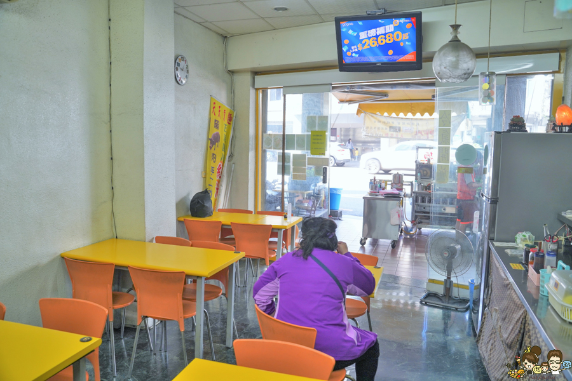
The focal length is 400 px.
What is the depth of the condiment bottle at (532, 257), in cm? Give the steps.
Edge pixels: (535, 247), (531, 264)
True size ~ 11.1 cm
Size in the image = sqrt((535 - 531)**2 + (264 - 247)**2) = 17 px
Distance from the camera = focal length * true size / size in the image = 400 * 11.1 / 17 = 261.2 cm
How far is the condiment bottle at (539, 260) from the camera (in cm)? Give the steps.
Edge pixels: (539, 250), (537, 273)
True size ~ 13.7 cm
Size in the image = sqrt((539 - 537)**2 + (273 - 250)**2) = 23 px
Distance from the camera = focal length * true size / size in the image = 400 * 13.7 / 23 = 238.3 cm
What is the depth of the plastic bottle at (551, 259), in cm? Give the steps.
Edge pixels: (551, 250), (550, 267)
True size ~ 10.0 cm
Size in the image = sqrt((551 - 550)**2 + (267 - 250)**2) = 17 px
Distance from the camera = focal length * true size / size in the image = 400 * 10.0 / 17 = 235.3 cm
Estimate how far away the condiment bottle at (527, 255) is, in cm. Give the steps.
Edge pixels: (532, 244), (525, 264)
True size ~ 14.8 cm
Size in the image = sqrt((532 - 525)**2 + (264 - 244)**2) = 21 px
Distance from the camera = focal length * true size / size in the image = 400 * 14.8 / 21 = 281.9 cm
